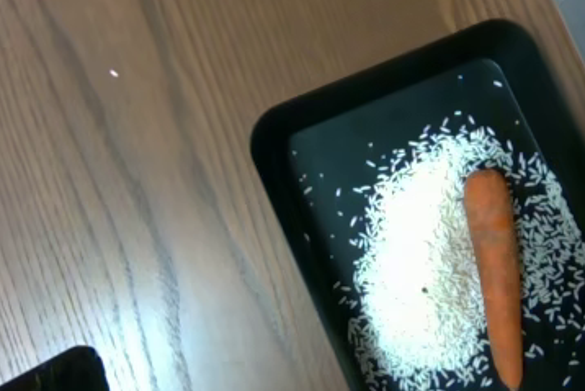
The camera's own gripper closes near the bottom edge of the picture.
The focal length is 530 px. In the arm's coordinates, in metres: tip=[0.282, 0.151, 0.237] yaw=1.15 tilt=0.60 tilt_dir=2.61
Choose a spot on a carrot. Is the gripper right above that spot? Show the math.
Carrot: at (489, 203)
Where the gripper would land: (322, 293)
Error right in the image ~ 0.100 m
Error up in the image ~ 0.055 m
Image right, in the arm's axes = (cos(yaw), sin(yaw)) = (cos(1.15), sin(1.15)) = (0.408, 0.913)
Image up, in the arm's axes = (-sin(yaw), cos(yaw)) = (-0.913, 0.408)
Move = error right * image right + error up * image up = 0.100 * (0.408, 0.913) + 0.055 * (-0.913, 0.408) = (-0.009, 0.114) m
Target = tip + move = (0.282, 0.151) + (-0.009, 0.114) = (0.273, 0.265) m
Length of the move = sqrt((-0.009)**2 + 0.114**2) = 0.114 m
Lined up (within 0.02 m)? 0.114 >= 0.02, so no
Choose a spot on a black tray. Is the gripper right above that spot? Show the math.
Black tray: at (355, 120)
Where the gripper would land: (322, 293)
Error right in the image ~ 0.020 m
Error up in the image ~ 0.113 m
Image right, in the arm's axes = (cos(yaw), sin(yaw)) = (cos(1.15), sin(1.15)) = (0.408, 0.913)
Image up, in the arm's axes = (-sin(yaw), cos(yaw)) = (-0.913, 0.408)
Move = error right * image right + error up * image up = 0.020 * (0.408, 0.913) + 0.113 * (-0.913, 0.408) = (-0.095, 0.064) m
Target = tip + move = (0.282, 0.151) + (-0.095, 0.064) = (0.187, 0.215) m
Length of the move = sqrt((-0.095)**2 + 0.064**2) = 0.115 m
Lined up (within 0.02 m)? 0.115 >= 0.02, so no
